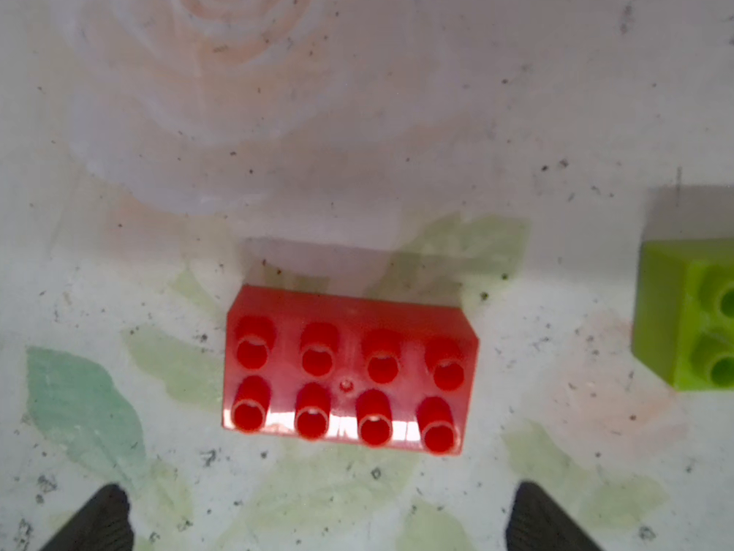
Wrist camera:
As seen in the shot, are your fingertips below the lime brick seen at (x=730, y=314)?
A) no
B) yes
B)
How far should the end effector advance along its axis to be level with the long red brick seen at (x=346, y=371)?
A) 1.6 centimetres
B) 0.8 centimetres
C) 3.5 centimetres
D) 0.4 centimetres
C)
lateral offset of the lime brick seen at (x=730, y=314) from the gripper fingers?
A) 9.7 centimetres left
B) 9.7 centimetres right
B)
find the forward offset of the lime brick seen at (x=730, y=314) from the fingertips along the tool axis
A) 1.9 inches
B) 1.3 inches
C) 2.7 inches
B)
